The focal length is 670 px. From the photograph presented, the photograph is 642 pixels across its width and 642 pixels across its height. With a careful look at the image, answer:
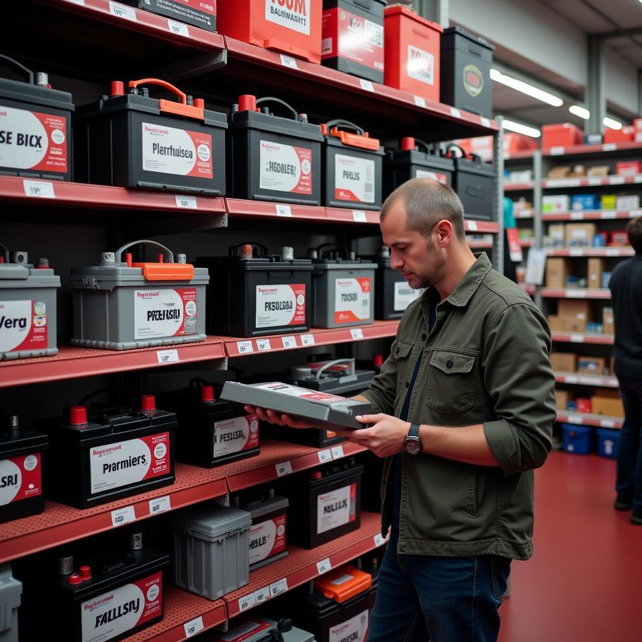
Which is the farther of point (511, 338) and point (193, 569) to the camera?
point (193, 569)

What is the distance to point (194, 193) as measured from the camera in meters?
2.29

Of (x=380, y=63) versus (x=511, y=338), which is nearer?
(x=511, y=338)

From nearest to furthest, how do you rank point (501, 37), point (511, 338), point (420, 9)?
point (511, 338) < point (420, 9) < point (501, 37)

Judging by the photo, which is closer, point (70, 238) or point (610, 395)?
point (70, 238)

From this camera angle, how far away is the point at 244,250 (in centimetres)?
261

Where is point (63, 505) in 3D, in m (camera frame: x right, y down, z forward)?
(-0.80, 0.58, 2.11)

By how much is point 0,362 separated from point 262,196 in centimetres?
113

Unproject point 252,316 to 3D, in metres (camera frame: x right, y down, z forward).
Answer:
(-0.26, -0.02, 2.58)

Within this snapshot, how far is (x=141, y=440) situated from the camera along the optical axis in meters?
2.23

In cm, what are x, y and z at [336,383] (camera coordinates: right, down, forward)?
(7, 27, 293)

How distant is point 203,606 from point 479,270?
1.54 meters

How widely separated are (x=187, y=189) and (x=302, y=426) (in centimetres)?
88

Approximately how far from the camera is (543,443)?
5.51ft

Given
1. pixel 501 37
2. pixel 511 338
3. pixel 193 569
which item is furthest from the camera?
pixel 501 37

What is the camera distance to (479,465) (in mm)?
1761

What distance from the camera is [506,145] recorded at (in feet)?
25.2

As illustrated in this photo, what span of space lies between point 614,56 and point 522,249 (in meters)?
6.18

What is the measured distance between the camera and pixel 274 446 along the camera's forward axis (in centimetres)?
291

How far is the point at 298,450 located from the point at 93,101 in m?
1.68

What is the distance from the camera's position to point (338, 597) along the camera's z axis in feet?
9.55

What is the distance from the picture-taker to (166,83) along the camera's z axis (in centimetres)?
223

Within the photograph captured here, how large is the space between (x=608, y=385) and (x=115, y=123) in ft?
17.8
